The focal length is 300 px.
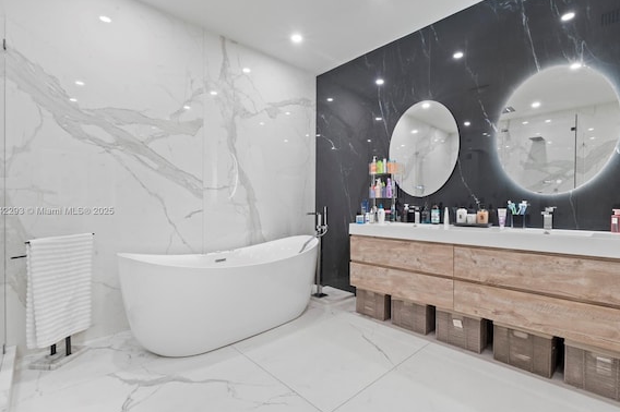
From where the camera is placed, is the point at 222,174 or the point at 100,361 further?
the point at 222,174

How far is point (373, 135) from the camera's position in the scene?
3244mm

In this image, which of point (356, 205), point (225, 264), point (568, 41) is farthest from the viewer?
point (356, 205)

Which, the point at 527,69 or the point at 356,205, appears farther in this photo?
the point at 356,205

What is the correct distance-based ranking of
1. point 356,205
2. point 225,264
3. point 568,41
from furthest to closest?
point 356,205, point 225,264, point 568,41

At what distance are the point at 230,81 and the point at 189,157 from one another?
91cm

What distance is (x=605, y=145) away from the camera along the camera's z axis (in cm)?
185

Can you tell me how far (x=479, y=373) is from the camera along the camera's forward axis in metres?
1.79

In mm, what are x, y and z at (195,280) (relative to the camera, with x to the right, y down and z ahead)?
(-744, 492, 2004)

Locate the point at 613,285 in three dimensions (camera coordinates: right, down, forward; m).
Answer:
(1.56, 0.41, 1.47)

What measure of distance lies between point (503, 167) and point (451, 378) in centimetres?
159

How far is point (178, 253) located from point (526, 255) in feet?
8.73

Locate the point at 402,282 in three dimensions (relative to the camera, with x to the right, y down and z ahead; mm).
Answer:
(753, 625, 2402)

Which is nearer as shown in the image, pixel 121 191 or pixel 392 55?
pixel 121 191

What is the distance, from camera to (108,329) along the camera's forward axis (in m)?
2.39

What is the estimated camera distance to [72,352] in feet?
6.99

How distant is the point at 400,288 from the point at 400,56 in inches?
88.5

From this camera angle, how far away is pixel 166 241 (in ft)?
8.73

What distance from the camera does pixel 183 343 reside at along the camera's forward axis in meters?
2.02

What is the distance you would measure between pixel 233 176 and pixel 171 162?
1.94 feet

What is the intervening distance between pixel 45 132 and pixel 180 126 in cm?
91

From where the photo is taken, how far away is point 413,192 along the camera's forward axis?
288cm

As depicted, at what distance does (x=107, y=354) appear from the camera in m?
2.12
